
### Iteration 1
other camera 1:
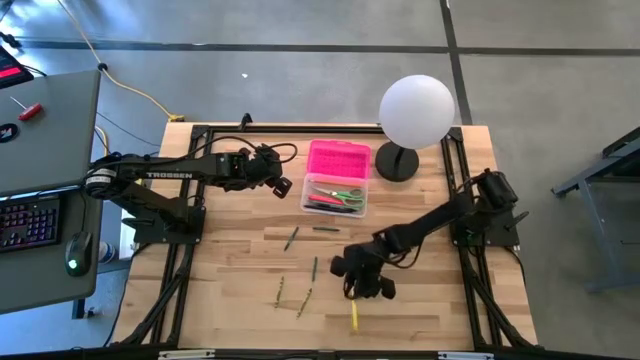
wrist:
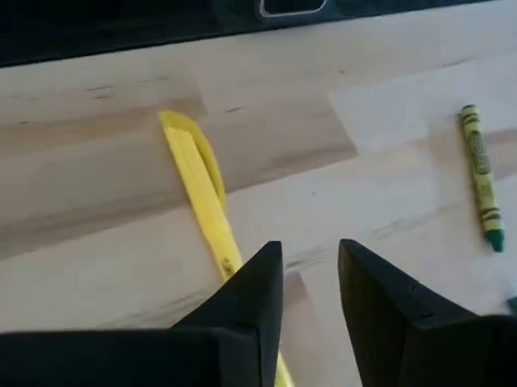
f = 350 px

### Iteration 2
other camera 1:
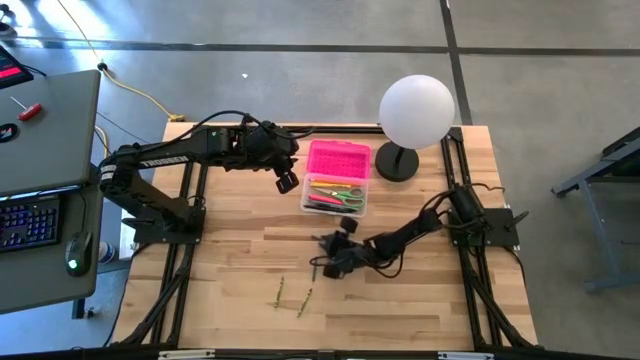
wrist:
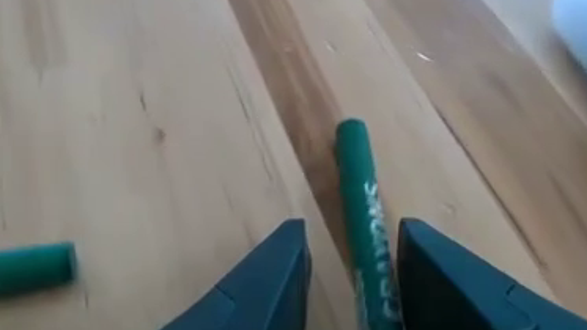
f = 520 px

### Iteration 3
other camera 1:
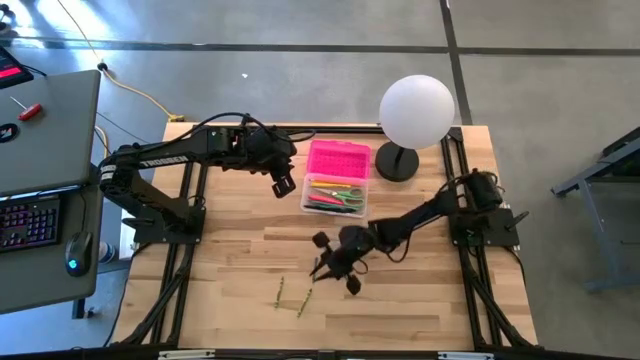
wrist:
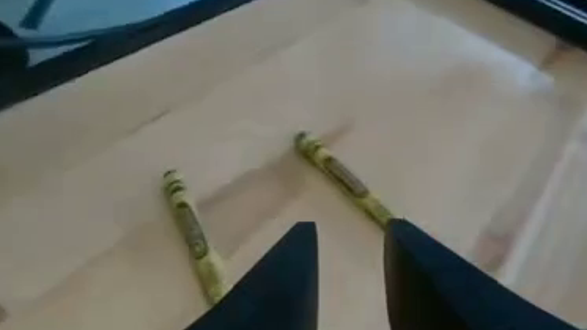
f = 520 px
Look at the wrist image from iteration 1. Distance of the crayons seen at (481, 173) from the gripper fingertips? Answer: It's 0.134 m.
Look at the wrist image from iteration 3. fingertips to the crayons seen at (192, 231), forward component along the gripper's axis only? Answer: Around 0.091 m to go.
